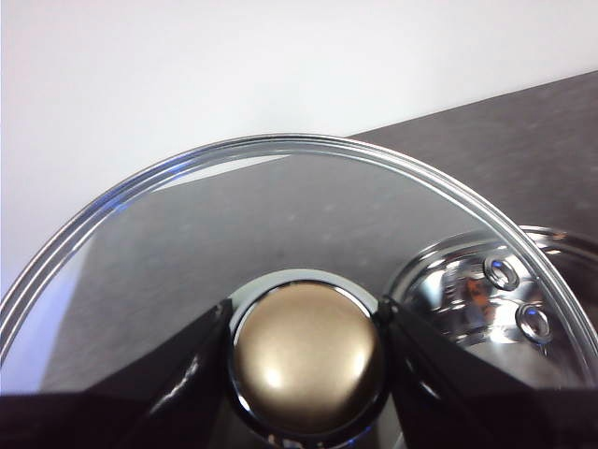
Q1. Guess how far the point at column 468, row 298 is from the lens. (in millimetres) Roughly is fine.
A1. 358 mm.

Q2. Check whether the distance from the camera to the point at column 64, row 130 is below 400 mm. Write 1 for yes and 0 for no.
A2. 0

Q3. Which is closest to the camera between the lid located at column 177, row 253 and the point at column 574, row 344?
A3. The point at column 574, row 344.

